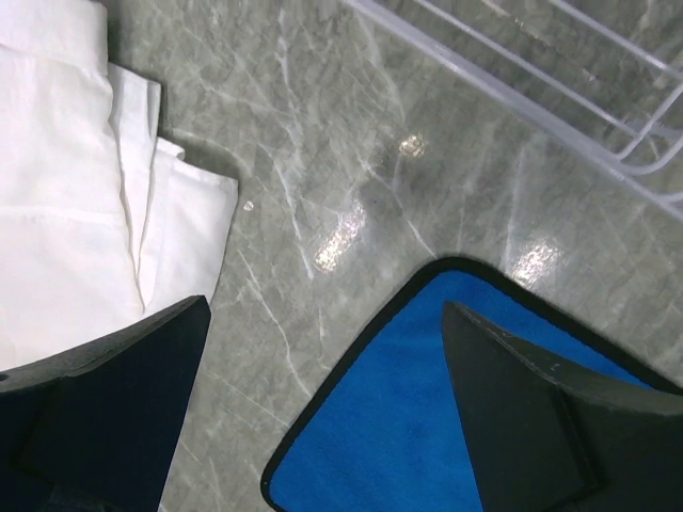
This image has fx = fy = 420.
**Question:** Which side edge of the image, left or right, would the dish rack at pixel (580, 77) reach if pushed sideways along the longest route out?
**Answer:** left

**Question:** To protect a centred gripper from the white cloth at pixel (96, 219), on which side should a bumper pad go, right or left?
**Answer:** left

